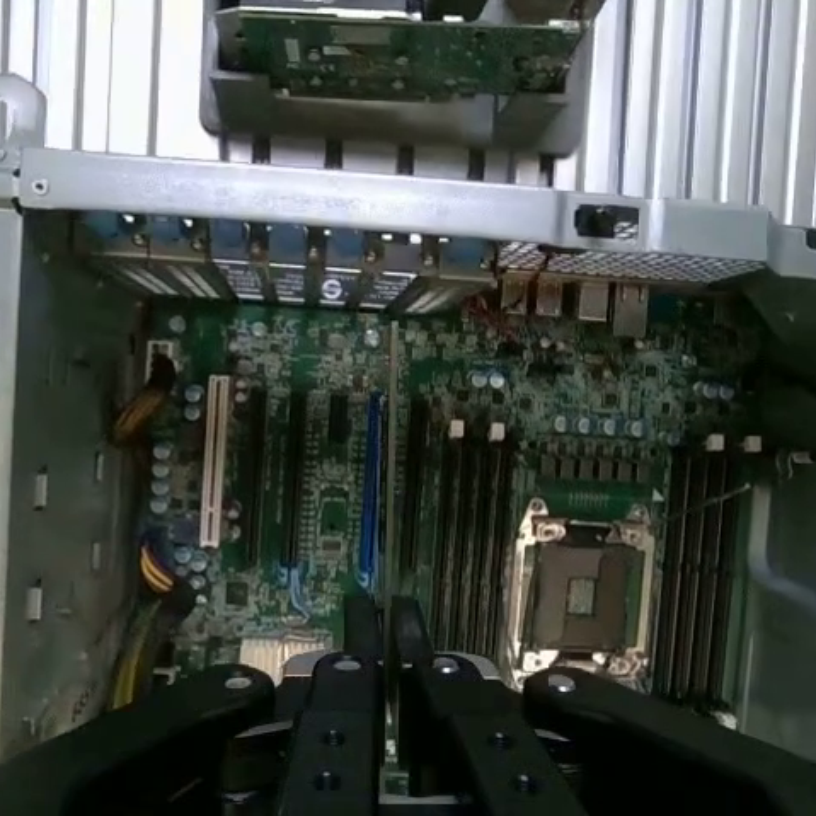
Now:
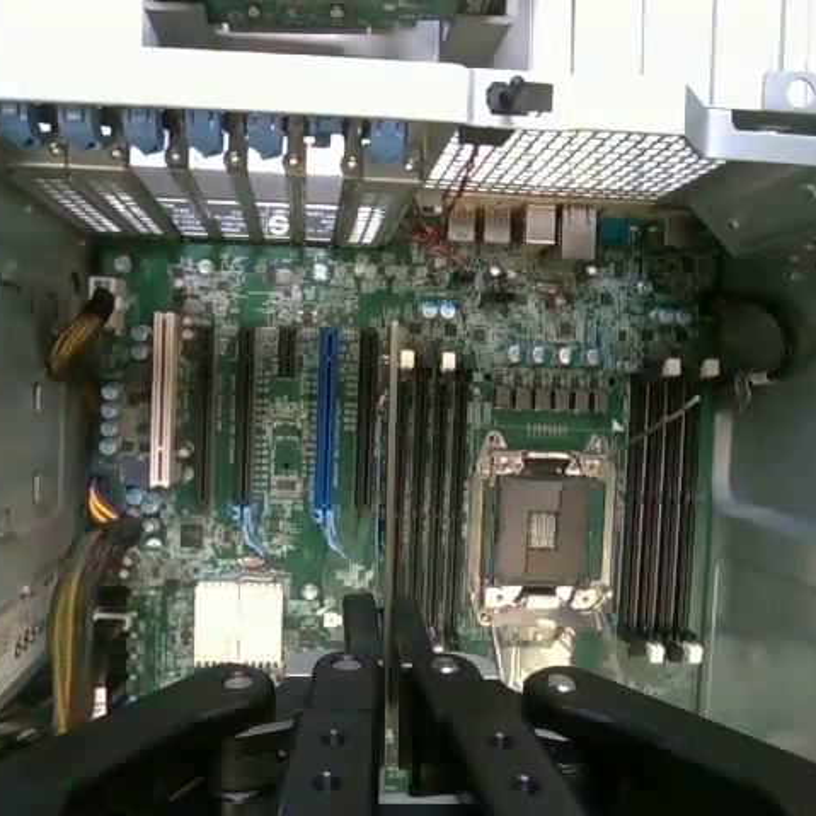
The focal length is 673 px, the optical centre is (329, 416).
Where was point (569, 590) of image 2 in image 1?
[605, 656]
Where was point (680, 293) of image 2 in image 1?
[723, 367]
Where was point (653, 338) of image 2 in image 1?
[695, 410]
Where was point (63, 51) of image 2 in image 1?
[165, 166]
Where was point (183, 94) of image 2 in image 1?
[280, 210]
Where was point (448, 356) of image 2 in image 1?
[497, 427]
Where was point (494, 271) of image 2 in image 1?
[544, 343]
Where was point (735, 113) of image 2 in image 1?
[809, 232]
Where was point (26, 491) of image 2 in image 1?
[86, 560]
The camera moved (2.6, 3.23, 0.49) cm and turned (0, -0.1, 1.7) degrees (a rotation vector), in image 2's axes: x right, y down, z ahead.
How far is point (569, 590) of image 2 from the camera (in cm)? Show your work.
Same point in image 1: (605, 656)
Lens distortion: small
With the camera's turn undone = (605, 656) rotated by (0, 0.1, -1.7) degrees = (613, 648)
Shift in y = 648 - 590 = 58 px
Pixels from centre = 648 - 416 = 232 px
Depth = (focal length * move down - pixels from centre * move ahead) / shift = (673 * 3.23 - 232 * 0.49) / 58 = (2173.79 - 113.68) / 58 = 2060.11 / 58 = 35.5 cm
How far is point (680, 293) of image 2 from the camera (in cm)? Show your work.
Same point in image 1: (723, 367)
Lens distortion: small
With the camera's turn undone = (723, 367) rotated by (0, 0.1, -1.7) degrees = (723, 355)
Shift in y = 355 - 293 = 62 px
Pixels from centre = 355 - 416 = -61 px
Depth = (focal length * move down - pixels from centre * move ahead) / shift = (673 * 3.23 - (-61) * 0.49) / 62 = (2173.79 - (-29.89)) / 62 = 2203.68 / 62 = 35.5 cm
